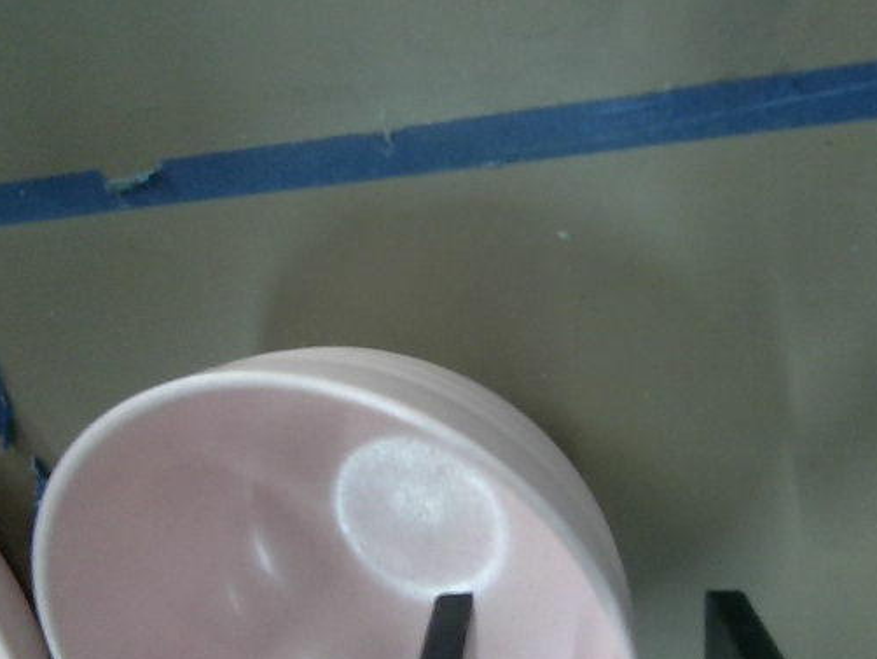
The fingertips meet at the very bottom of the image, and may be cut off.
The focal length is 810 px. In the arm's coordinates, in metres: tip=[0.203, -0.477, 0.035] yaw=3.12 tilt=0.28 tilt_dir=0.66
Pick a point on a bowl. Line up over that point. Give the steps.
Bowl: at (252, 534)
Spot straight below the gripper: (603, 588)
Error right in the picture ≈ -0.083 m
Error up in the picture ≈ 0.006 m
Picture right, in the arm's axes = (cos(yaw), sin(yaw)) = (cos(3.12), sin(3.12)) = (-1.000, 0.022)
Picture up, in the arm's axes = (-sin(yaw), cos(yaw)) = (-0.022, -1.000)
Move = error right × picture right + error up × picture up = -0.083 × (-1.000, 0.022) + 0.006 × (-0.022, -1.000) = (0.083, -0.008) m
New position = tip + move = (0.203, -0.477) + (0.083, -0.008) = (0.286, -0.485) m
Length of the move = √(0.083² + (-0.008)²) = 0.083 m
Lined up already (within 0.02 m)? 0.083 ≥ 0.02, so no
